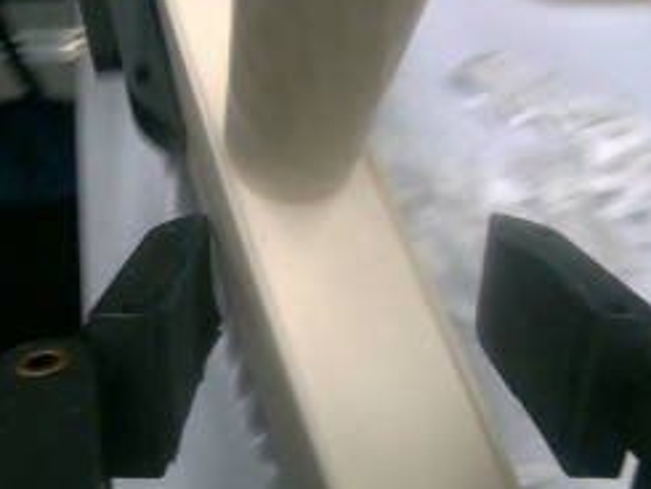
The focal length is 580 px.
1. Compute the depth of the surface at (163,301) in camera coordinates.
around 75 millimeters
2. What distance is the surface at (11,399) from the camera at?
around 62 millimeters
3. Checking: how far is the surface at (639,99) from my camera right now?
around 301 millimeters
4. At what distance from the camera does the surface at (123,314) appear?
around 72 millimeters
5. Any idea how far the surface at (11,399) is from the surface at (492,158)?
around 233 millimeters
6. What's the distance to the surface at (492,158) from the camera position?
around 260 millimeters
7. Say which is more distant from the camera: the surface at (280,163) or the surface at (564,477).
the surface at (564,477)
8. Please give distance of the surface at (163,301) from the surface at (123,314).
around 6 millimeters
